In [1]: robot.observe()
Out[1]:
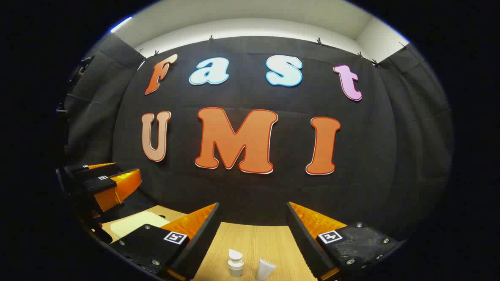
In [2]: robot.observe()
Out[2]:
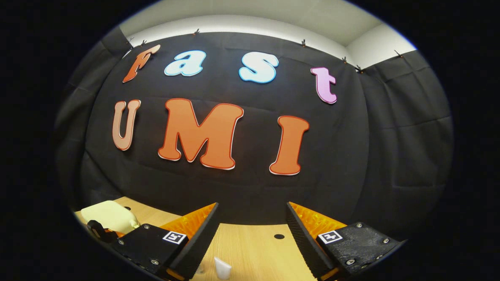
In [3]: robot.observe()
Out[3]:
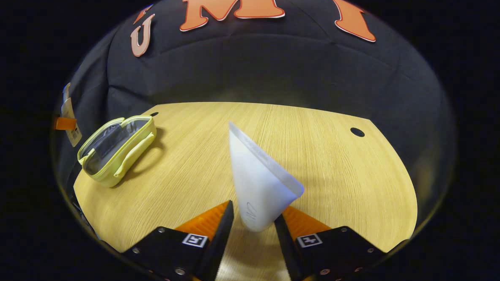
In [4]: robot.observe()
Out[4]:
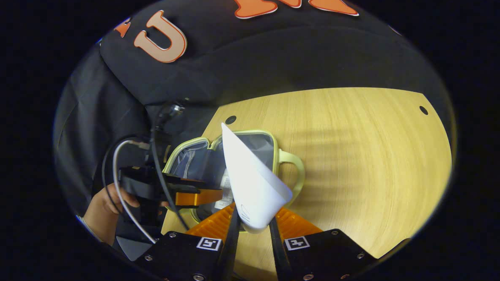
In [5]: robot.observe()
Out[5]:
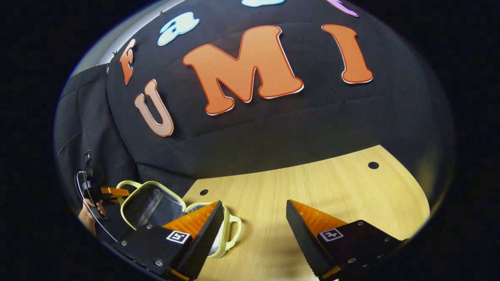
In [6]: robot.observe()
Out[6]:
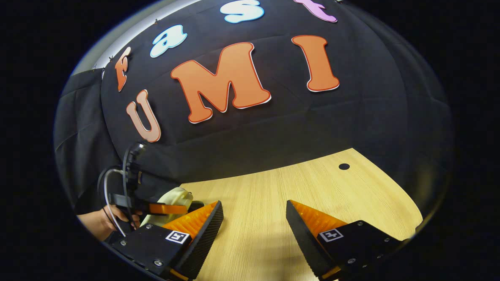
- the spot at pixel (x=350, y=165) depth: 49.0 centimeters
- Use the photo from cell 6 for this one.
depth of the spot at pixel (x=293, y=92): 47.9 centimeters
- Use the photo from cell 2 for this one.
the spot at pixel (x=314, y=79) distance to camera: 65.8 centimeters
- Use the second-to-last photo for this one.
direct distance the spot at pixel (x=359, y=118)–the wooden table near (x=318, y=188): 35.7 centimeters
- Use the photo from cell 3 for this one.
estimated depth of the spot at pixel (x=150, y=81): 48.0 centimeters
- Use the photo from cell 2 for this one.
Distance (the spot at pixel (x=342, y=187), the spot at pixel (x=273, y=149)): 55.5 centimeters
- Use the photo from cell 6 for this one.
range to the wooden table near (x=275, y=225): 35.4 centimeters
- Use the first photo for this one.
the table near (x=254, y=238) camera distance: 48.3 centimeters
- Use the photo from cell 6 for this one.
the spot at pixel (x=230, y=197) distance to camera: 56.4 centimeters
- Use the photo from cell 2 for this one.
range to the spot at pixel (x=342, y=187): 65.5 centimeters
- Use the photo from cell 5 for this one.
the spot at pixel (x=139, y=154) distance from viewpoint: 67.5 centimeters
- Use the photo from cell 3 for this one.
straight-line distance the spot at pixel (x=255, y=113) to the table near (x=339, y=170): 31.8 centimeters
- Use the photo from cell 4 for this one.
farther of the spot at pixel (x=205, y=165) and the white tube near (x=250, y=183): The spot at pixel (x=205, y=165)
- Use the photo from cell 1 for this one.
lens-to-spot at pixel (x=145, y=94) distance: 65.7 centimeters
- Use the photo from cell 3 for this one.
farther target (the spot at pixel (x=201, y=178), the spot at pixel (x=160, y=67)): The spot at pixel (x=160, y=67)
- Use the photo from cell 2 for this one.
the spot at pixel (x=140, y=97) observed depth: 50.7 centimeters
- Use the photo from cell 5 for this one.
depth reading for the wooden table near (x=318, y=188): 44.5 centimeters
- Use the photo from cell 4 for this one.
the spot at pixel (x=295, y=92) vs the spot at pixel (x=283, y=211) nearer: The spot at pixel (x=283, y=211)
